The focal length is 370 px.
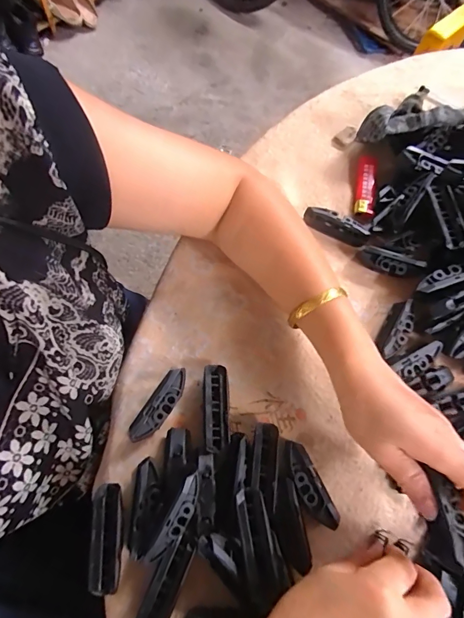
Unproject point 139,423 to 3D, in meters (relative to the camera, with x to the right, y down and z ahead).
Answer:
(-0.077, 0.096, 0.305)

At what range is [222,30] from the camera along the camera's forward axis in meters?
1.53

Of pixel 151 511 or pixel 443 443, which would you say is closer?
pixel 443 443

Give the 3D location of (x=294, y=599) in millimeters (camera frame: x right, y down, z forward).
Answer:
(41, 190, 240)

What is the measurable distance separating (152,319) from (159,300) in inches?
0.79

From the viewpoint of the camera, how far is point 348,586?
0.767 feet

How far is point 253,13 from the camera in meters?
1.56

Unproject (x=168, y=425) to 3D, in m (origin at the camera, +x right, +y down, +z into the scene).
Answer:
(-0.057, 0.103, 0.326)

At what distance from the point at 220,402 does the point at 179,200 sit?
0.17 metres

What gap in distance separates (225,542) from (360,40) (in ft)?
6.63

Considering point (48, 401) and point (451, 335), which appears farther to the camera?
point (451, 335)

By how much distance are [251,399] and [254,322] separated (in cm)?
7.4

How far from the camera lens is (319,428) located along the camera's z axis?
0.33 m

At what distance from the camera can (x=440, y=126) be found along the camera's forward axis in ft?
1.31

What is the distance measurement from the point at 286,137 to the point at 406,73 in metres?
0.21

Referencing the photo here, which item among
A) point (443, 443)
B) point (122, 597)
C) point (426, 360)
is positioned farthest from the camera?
point (426, 360)

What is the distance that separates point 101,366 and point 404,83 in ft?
1.71

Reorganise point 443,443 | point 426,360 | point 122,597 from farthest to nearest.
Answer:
point 426,360
point 122,597
point 443,443

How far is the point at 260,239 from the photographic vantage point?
0.32 metres

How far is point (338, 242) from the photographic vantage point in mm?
399

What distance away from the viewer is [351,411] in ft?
0.90

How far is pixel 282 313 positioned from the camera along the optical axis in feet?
1.20

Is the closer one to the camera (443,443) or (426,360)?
(443,443)
